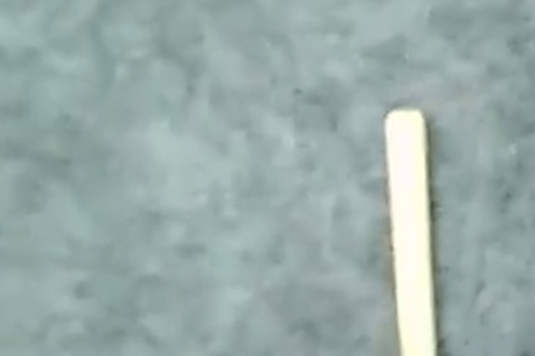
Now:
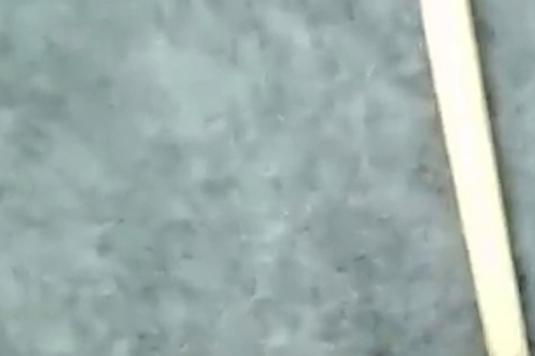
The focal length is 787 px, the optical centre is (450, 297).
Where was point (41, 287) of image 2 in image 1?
[15, 321]
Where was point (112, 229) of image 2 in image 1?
[92, 276]
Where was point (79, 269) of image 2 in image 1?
[54, 309]
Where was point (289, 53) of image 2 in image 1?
[274, 149]
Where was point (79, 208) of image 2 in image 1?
[64, 257]
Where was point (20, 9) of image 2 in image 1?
[43, 83]
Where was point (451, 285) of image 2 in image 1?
out of view
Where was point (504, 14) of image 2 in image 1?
[459, 142]
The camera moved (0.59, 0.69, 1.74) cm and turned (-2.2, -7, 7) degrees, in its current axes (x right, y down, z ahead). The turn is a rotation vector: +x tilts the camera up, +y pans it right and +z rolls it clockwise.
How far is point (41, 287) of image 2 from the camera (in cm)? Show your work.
In image 1: (15, 321)
Lens distortion: small
Without the rotation = (15, 321) rotated by (2.2, 7, -7) degrees = (137, 334)
Parallax in x = 137 − 41 = 96 px
Pixels from centre = 137 − 450 = -313 px
Depth = (focal length × move right − pixels from centre × move ahead) / parallax = (787 × 0.59 − (-313) × 1.74) / 96 = (464.33 − (-544.62)) / 96 = 1008.95 / 96 = 10.5 cm
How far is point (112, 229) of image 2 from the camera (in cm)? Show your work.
In image 1: (92, 276)
Lens distortion: small
Without the rotation = (92, 276) rotated by (2.2, 7, -7) degrees = (200, 284)
Parallax in x = 200 − 112 = 88 px
Pixels from centre = 200 − 450 = -250 px
Depth = (focal length × move right − pixels from centre × move ahead) / parallax = (787 × 0.59 − (-250) × 1.74) / 88 = (464.33 − (-435)) / 88 = 899.33 / 88 = 10.2 cm
